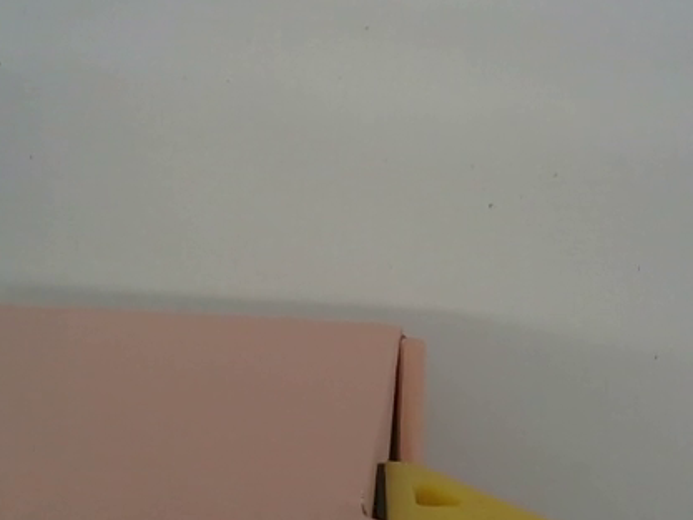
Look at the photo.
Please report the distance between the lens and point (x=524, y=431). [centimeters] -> Close to 17.9 cm.
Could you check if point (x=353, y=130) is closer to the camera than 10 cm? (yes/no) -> No.
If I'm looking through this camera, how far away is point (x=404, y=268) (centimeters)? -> Depth: 21.2 cm.
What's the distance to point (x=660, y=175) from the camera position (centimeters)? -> About 22.7 cm from the camera.
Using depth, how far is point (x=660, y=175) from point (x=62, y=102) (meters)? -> It's about 0.237 m.
